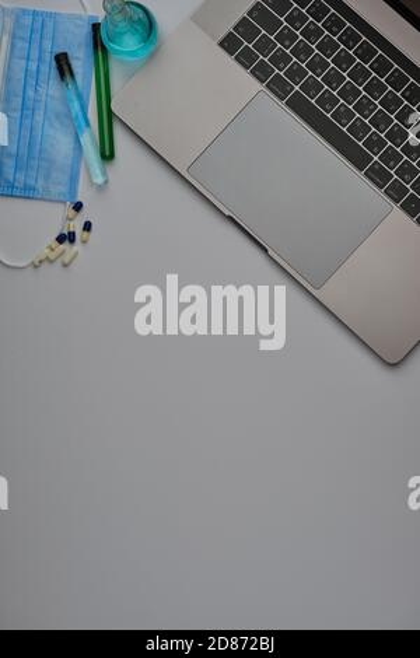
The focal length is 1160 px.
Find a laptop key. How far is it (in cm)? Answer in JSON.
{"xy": [329, 130], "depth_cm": 103.6}
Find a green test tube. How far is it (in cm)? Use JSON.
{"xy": [102, 95], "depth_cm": 105.3}
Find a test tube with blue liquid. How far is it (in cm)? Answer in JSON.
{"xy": [81, 121], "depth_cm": 105.2}
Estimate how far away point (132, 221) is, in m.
1.056
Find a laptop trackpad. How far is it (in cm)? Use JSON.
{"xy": [290, 189], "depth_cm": 103.6}
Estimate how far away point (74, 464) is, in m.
1.048
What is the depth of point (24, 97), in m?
1.063
